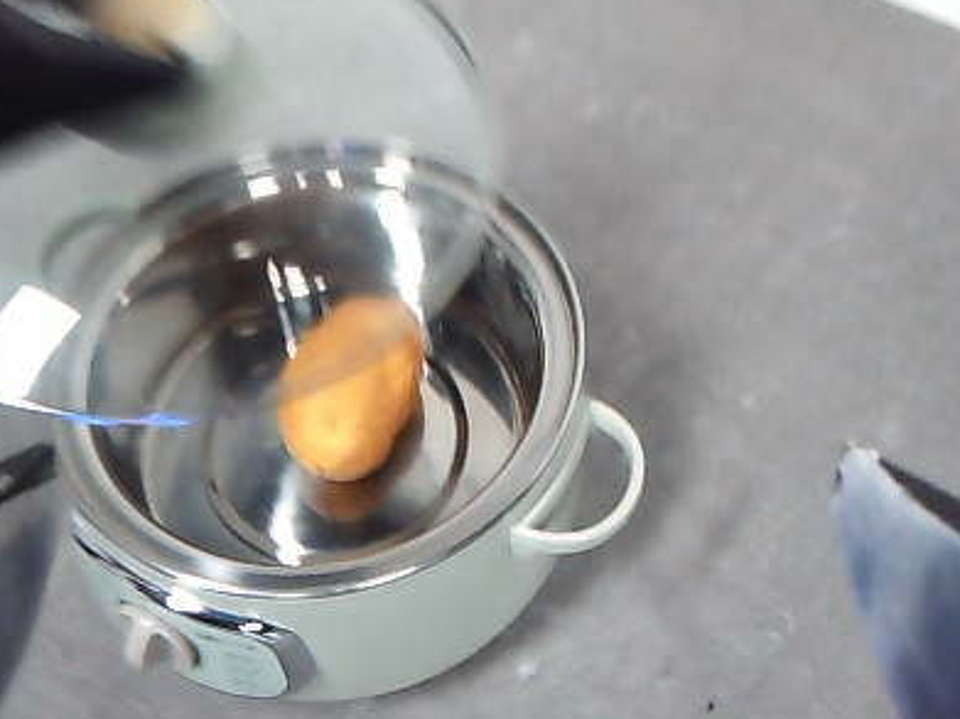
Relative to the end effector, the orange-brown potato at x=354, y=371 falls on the left.
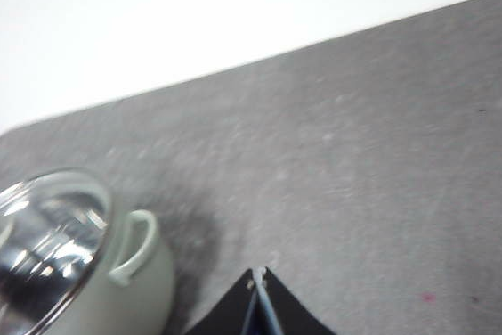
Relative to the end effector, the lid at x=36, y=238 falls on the left.
